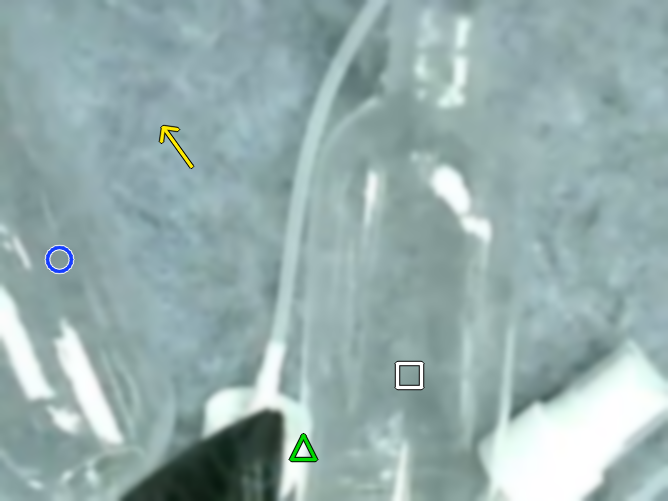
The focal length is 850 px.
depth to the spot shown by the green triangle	199 mm
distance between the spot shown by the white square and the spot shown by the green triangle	31 mm
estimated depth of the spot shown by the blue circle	186 mm
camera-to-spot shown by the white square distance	193 mm
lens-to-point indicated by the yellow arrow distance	176 mm
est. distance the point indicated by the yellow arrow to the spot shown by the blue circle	38 mm
